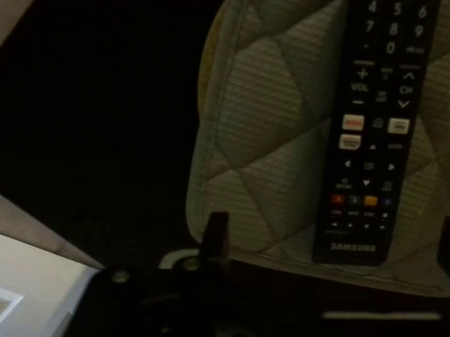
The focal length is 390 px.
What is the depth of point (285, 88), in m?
0.21
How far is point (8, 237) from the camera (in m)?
1.01
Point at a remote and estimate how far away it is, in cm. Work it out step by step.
Position in the image: (393, 15)
Opposite edges: (331, 119), (413, 131)
Span in pixels = √((413 - 331)² + (131 - 119)²) = 83 px
Physical span ≈ 4.2 cm
Distance from the camera = focal length × physical span / span in pixels = 390 × 4.2 / 83 = 19.7 cm
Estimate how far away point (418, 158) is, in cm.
23.0
